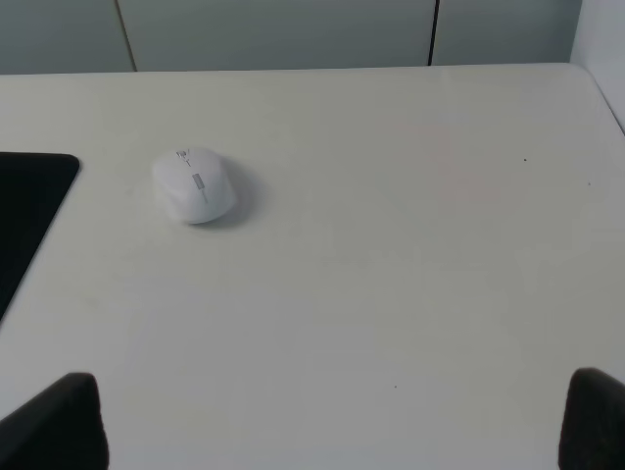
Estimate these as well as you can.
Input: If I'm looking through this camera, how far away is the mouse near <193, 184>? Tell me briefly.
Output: About 18.6 in.
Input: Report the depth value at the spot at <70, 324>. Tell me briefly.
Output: 16.7 in, roughly.
